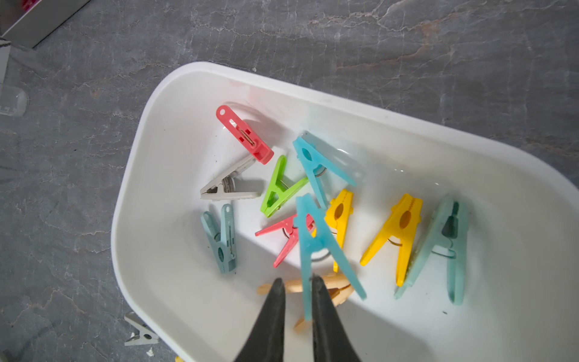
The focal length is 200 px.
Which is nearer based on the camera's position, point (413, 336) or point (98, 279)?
point (413, 336)

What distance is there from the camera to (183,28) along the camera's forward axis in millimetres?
228

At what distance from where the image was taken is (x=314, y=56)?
0.570 ft

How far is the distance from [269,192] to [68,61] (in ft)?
1.26

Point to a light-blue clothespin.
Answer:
(313, 238)

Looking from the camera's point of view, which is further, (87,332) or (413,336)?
(87,332)

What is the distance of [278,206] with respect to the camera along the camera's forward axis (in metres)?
0.17

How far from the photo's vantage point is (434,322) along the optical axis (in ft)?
0.44

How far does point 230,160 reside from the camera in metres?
0.19

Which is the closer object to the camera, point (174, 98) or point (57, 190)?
point (174, 98)

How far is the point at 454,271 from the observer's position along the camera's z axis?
125 mm

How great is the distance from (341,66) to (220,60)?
0.405 feet

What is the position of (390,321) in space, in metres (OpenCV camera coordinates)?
(0.068, 0.095, 0.143)

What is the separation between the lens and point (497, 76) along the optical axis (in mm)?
131

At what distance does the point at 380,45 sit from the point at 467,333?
0.621 feet

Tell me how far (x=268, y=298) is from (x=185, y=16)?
0.28m

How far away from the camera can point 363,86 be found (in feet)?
0.52

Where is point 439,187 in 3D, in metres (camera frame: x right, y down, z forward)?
(0.094, 0.007, 0.131)
